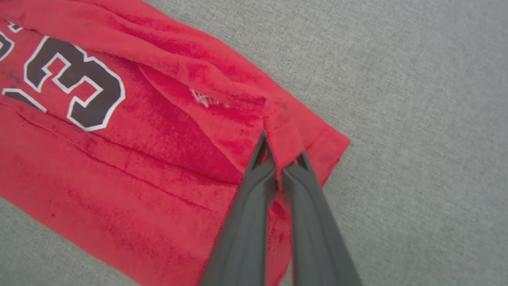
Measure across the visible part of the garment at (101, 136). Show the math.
Real size ≈ 15.7 cm
Edge pixels: (46, 225), (175, 21)
Apparent size = sqrt((175 - 46)^2 + (225 - 21)^2) = 241 px
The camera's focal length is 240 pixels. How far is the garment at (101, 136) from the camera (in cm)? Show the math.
Distance from the camera = focal length * real size / apparent size = 240 * 15.7 / 241 = 15.6 cm
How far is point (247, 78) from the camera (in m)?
0.160
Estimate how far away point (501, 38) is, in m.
0.206
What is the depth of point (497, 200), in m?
0.164
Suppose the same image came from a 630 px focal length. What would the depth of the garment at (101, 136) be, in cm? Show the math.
Distance from the camera = focal length * real size / apparent size = 630 * 15.7 / 241 = 41.0 cm
